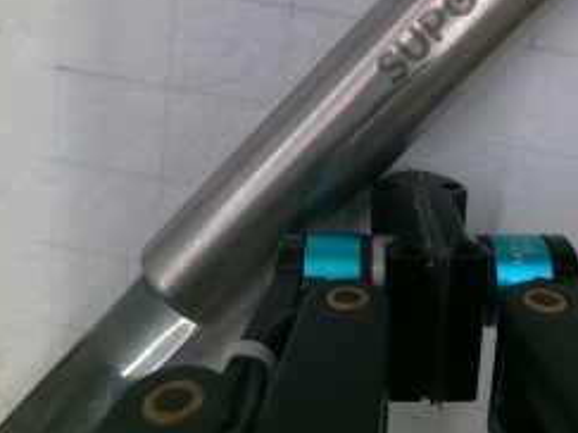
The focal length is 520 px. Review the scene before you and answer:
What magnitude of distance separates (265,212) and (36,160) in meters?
0.062

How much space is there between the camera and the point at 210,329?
9.9 cm

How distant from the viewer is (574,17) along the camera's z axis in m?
0.089

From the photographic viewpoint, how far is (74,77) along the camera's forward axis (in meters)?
0.114

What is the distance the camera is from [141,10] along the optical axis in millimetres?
107

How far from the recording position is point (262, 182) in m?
0.090

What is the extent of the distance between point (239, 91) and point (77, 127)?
3.7 centimetres

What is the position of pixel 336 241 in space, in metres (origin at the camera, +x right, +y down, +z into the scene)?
(0.007, 0.004, 0.079)

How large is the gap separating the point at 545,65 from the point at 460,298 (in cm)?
5.4

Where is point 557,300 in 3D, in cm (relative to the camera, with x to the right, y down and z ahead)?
(3.6, 1.1, 6.4)

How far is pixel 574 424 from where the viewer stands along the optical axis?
48 mm

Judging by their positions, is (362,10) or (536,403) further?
(362,10)

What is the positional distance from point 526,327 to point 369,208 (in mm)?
40

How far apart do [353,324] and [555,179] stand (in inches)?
2.42

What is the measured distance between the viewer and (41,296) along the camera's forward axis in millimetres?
131

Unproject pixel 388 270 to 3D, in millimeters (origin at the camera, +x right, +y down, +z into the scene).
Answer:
(14, 7, 71)

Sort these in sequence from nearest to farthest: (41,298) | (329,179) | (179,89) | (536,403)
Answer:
(536,403), (329,179), (179,89), (41,298)

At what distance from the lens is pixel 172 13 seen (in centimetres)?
10.6

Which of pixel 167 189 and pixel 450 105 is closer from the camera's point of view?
pixel 450 105

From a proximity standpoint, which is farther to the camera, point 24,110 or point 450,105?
point 24,110

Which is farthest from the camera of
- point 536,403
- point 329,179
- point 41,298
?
point 41,298

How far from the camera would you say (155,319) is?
99 millimetres
